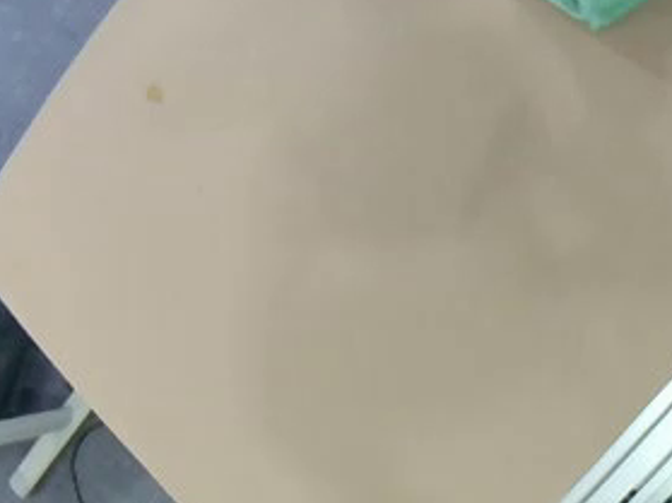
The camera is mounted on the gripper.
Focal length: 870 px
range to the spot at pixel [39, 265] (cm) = 82
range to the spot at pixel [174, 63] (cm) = 78
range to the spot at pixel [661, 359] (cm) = 62
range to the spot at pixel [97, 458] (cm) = 184
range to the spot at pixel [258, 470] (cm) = 73
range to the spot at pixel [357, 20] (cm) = 72
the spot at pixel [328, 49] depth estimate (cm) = 73
